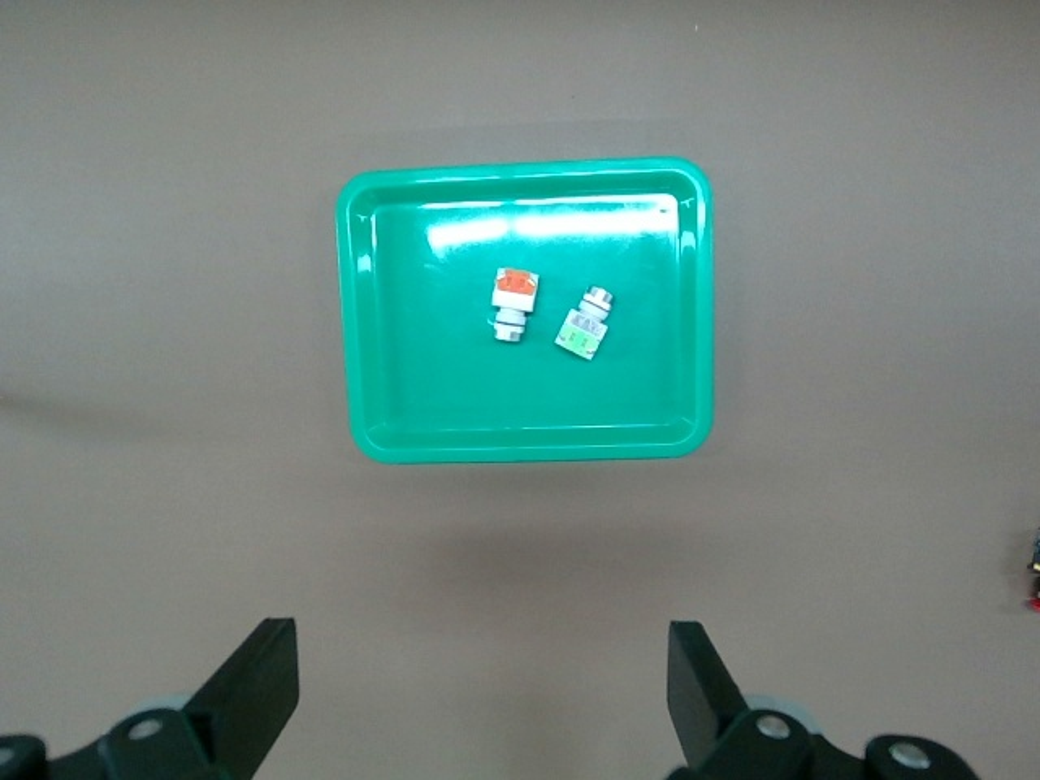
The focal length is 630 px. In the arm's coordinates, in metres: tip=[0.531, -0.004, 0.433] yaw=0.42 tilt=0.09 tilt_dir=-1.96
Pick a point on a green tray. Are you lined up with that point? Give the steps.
Green tray: at (442, 394)
Spot straight below the gripper: (545, 392)
Offset right in the picture ≈ -0.098 m
Offset up in the picture ≈ 0.000 m
Picture right, in the arm's axes = (cos(yaw), sin(yaw)) = (cos(0.42), sin(0.42)) = (0.913, 0.408)
Picture up, in the arm's axes = (-sin(yaw), cos(yaw)) = (-0.408, 0.913)
Move = offset right * picture right + offset up * picture up = -0.098 * (0.913, 0.408) + 0.000 * (-0.408, 0.913) = (-0.089, -0.040) m
Target = tip + move = (0.531, -0.004) + (-0.089, -0.040) = (0.442, -0.044) m
Length of the move = sqrt((-0.089)^2 + (-0.040)^2) = 0.098 m
Lined up (within 0.02 m)? 0.098 >= 0.02, so no
